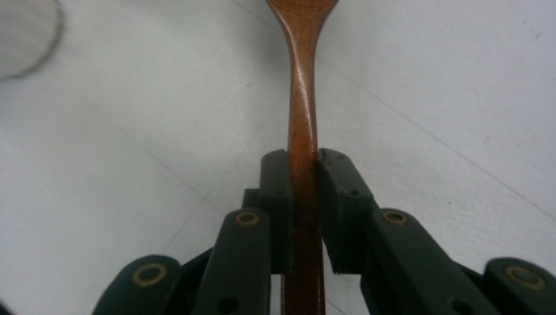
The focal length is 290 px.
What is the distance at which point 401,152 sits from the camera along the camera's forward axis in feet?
0.458

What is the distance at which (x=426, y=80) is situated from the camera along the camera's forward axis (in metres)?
0.142

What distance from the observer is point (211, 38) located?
15.4cm

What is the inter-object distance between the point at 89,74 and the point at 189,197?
0.090 metres

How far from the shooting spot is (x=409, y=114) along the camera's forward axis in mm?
141

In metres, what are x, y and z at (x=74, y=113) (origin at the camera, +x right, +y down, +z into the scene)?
(-0.112, -0.024, 0.155)

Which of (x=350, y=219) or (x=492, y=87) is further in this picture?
(x=492, y=87)

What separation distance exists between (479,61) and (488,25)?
1.9 cm

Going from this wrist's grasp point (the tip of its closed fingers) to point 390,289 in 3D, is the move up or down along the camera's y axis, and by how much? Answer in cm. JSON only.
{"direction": "down", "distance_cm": 2.1}

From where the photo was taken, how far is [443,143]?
0.454 feet

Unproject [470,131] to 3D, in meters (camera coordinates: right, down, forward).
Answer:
(0.094, -0.012, 0.138)

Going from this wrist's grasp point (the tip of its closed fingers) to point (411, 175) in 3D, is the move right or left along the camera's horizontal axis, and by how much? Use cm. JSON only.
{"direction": "right", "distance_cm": 5.6}

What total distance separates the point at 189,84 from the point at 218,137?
3.3 centimetres

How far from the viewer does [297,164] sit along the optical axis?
0.096 m

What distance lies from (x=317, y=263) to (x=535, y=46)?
15.3 cm

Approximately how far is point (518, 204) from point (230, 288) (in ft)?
0.484

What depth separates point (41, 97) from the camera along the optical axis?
0.518 ft

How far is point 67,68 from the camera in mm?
159

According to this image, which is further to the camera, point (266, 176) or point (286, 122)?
point (286, 122)

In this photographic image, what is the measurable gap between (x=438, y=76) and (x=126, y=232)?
0.582 feet

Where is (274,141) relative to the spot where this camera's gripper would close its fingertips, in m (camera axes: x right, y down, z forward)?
(-0.010, -0.015, 0.033)

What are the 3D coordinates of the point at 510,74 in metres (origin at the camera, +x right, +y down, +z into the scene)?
(0.115, -0.041, 0.139)

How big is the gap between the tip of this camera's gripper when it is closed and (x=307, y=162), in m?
0.017

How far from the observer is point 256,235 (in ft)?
0.213

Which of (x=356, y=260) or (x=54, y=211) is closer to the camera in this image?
(x=356, y=260)
